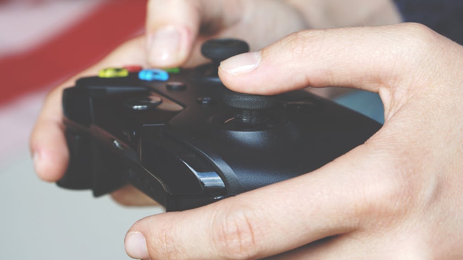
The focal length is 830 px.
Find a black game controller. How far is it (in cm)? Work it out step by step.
Pixel: (197, 133)
Opposite edges: (65, 136), (378, 129)
Size in pixels = √((378 - 65)² + (136 - 129)²) = 313 px
Physical size ≈ 10.3 cm
Depth = focal length · physical size / size in pixels = 830 · 10.3 / 313 = 27.3 cm
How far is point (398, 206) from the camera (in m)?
0.24
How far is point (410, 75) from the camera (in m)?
0.26
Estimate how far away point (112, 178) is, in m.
0.32
